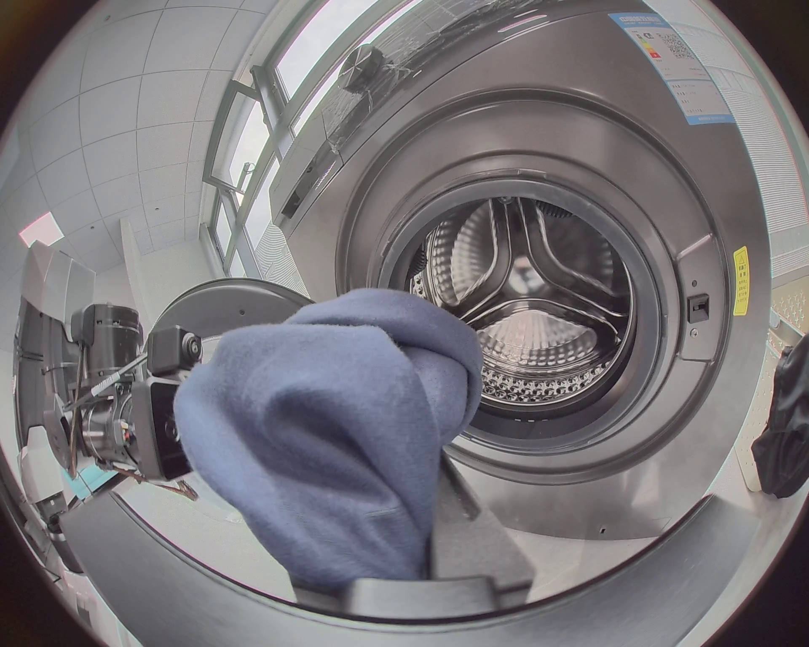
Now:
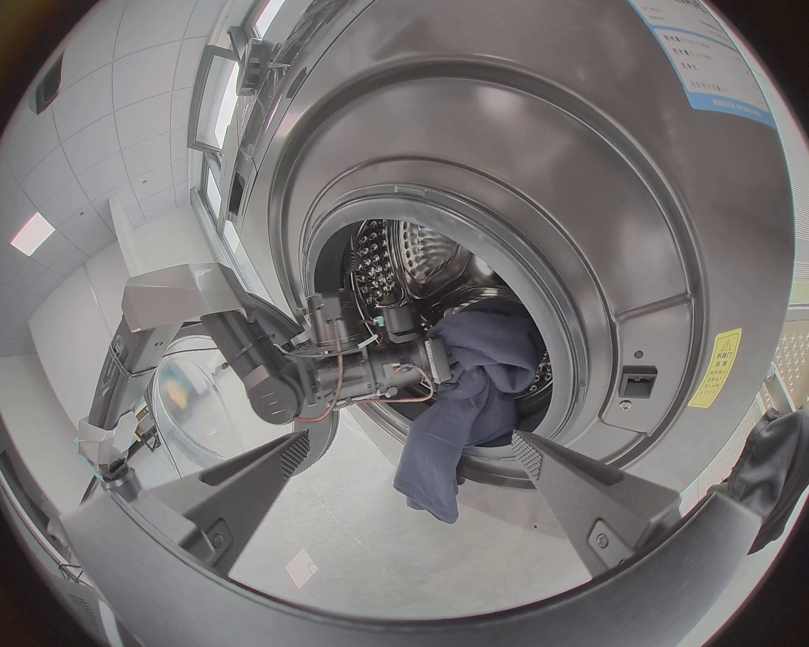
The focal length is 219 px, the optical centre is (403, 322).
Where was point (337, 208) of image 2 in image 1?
[448, 191]
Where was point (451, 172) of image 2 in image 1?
[561, 162]
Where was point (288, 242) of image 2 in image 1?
[363, 237]
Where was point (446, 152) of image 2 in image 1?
[557, 149]
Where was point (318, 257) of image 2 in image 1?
[406, 245]
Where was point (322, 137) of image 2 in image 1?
[441, 131]
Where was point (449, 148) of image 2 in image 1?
[560, 146]
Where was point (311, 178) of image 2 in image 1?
[417, 167]
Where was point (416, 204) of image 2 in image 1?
[536, 183]
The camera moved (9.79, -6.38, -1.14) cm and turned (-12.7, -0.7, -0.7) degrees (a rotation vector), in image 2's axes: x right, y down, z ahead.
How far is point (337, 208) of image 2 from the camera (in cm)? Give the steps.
Same point in image 1: (448, 191)
Lens distortion: too large to triangulate
Estimated depth: about 16.0 cm
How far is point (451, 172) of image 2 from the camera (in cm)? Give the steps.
Same point in image 1: (561, 162)
Lens distortion: too large to triangulate
Estimated depth: about 10.0 cm
